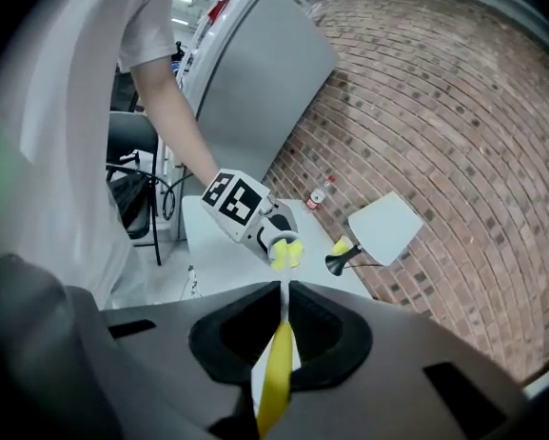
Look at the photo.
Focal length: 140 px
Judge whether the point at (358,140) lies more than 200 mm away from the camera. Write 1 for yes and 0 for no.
1
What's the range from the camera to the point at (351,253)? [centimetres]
Its depth is about 48 cm.
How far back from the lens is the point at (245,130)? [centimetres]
About 60 cm.
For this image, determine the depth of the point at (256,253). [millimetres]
Depth: 263 mm.
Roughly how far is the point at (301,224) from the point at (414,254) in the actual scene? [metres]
That's roughly 0.49 m.
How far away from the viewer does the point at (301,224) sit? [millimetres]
It's roughly 634 mm from the lens.
